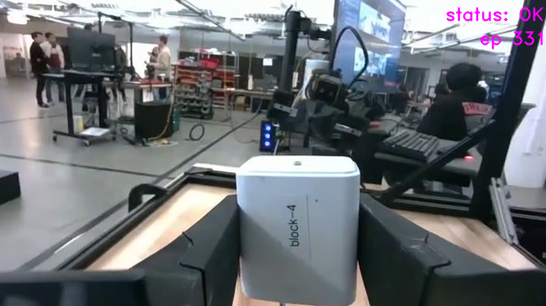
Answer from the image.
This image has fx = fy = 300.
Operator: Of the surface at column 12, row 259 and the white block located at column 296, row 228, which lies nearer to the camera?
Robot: the white block located at column 296, row 228
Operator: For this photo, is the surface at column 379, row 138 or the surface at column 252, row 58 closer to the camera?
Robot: the surface at column 379, row 138
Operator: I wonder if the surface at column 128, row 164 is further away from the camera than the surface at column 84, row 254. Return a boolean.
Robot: true
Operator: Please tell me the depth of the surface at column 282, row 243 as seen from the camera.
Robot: 0.09 meters
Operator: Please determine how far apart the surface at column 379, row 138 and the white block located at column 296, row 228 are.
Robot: 0.99 meters
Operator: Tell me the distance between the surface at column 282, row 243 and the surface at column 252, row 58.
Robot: 5.51 meters
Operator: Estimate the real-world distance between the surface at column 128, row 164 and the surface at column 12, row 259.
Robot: 1.68 meters
